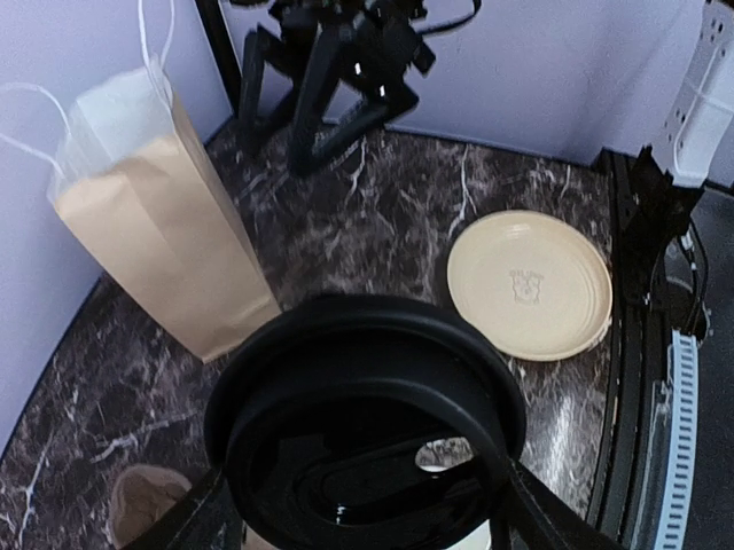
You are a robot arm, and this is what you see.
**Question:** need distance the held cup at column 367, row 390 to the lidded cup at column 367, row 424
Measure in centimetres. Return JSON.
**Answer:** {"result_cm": 1.2}

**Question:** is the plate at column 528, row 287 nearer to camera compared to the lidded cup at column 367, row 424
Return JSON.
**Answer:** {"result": false}

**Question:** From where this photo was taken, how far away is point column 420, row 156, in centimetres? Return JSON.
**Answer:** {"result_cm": 59.1}

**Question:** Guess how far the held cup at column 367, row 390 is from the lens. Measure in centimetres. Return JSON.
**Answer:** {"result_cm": 7.5}

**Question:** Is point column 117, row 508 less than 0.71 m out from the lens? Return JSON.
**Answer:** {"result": true}

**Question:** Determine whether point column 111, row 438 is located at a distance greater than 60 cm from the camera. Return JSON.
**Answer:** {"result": false}

